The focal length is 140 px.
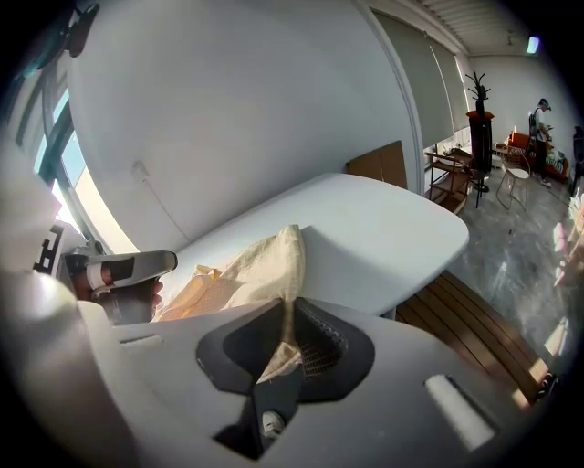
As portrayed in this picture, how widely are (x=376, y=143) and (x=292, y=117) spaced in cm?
60.6

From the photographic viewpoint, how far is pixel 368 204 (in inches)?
10.42

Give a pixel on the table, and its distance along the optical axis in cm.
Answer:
(384, 228), 19.4 cm

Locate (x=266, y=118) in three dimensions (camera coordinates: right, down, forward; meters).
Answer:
(-0.122, -0.560, 0.567)

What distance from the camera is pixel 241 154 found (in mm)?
613

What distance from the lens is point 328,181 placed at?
1.613 ft

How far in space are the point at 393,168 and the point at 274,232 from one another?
42.58 inches

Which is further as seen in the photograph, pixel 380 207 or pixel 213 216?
pixel 213 216

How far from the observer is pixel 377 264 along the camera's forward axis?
0.514 feet

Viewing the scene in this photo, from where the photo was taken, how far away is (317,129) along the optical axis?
0.649 meters

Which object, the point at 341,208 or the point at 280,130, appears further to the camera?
the point at 280,130

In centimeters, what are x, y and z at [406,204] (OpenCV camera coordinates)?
(21.3, -4.9, 20.8)

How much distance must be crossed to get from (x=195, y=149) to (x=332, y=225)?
734 mm

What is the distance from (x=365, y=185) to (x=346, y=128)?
61.1 centimetres

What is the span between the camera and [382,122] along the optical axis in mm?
708

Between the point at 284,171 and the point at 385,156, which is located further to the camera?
the point at 385,156

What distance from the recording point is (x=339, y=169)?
0.783 m

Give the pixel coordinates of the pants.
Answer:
[259,260]

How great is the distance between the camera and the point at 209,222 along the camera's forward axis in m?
0.711
